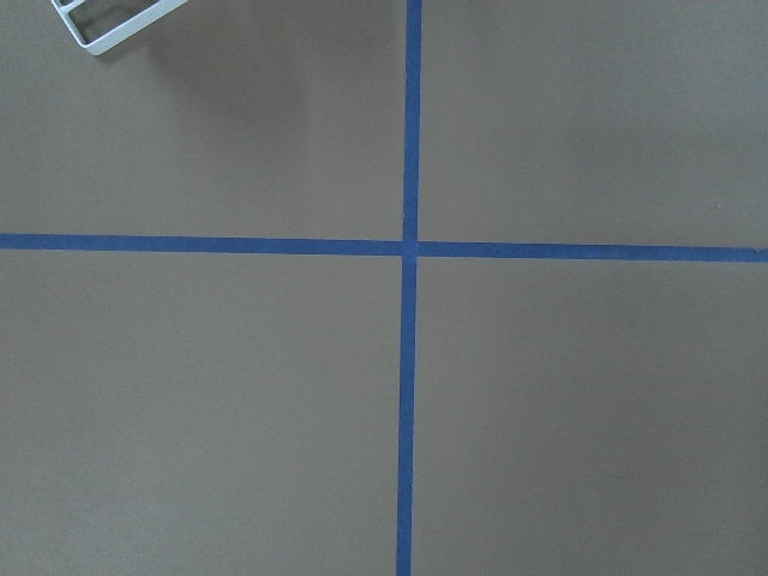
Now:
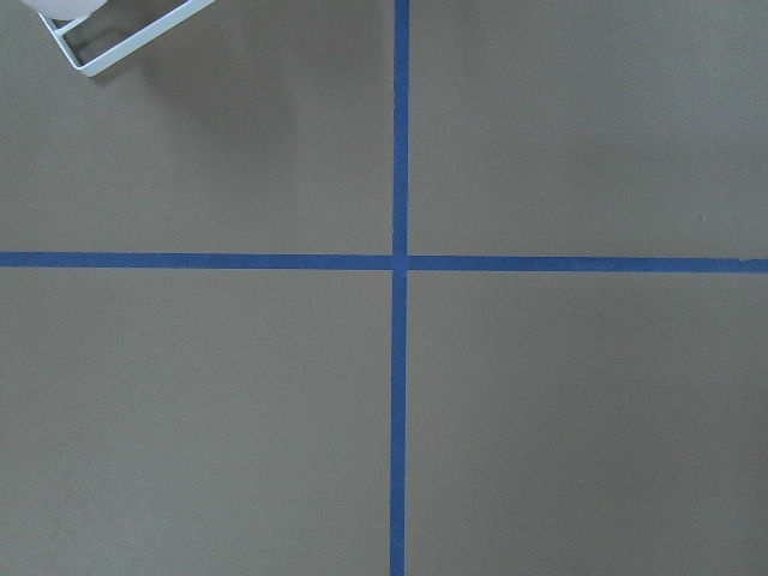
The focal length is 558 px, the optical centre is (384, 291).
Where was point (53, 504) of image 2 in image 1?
[55, 491]
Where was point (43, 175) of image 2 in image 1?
[47, 156]
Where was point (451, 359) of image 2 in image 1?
[461, 347]
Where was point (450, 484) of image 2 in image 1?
[458, 473]
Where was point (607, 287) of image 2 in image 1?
[620, 275]
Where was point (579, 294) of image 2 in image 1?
[591, 282]
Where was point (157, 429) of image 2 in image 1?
[162, 415]
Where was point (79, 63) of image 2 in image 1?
[85, 41]
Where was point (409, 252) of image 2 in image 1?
[419, 238]
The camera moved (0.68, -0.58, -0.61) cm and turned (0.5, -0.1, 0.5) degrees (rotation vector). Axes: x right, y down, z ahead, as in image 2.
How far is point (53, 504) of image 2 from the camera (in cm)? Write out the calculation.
Match in image 1: (55, 491)
Lens distortion: small
Without the rotation = (55, 491) rotated by (-0.5, 0.1, -0.5) degrees = (57, 499)
Disparity in y = 499 - 504 = -5 px, too small to triangulate
Estimated depth ≈ 37.1 cm
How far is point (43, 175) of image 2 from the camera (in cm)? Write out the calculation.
Match in image 1: (47, 156)
Lens distortion: small
Without the rotation = (47, 156) rotated by (-0.5, 0.1, -0.5) degrees = (48, 164)
Disparity in y = 164 - 175 = -11 px
Pixels from centre = 164 - 291 = -127 px
Depth = (focal length × move down - pixels from centre × move ahead) / disparity = (558 × (-0.58) - (-127) × (-0.61)) / (-11) = (-323.64 - 77.47) / (-11) = -401.11 / (-11) = 36.5 cm
